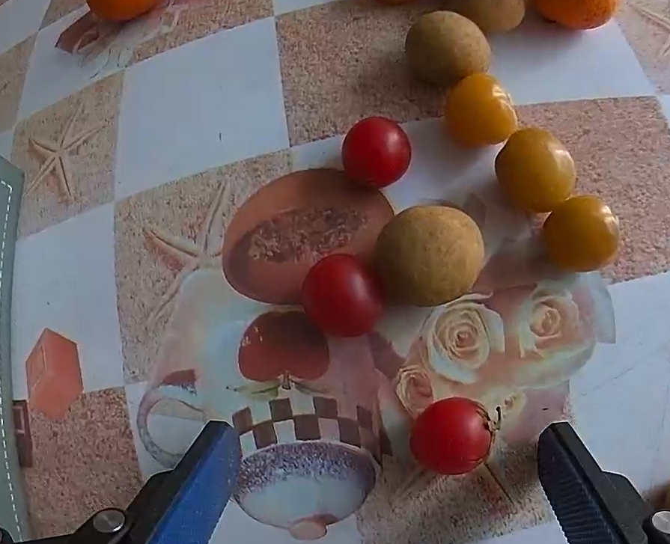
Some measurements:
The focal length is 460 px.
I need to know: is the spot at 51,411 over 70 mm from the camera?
Yes

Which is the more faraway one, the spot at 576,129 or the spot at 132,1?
The farther one is the spot at 132,1.

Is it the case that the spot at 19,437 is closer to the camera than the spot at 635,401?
No

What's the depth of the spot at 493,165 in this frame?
I'd estimate 133 mm.

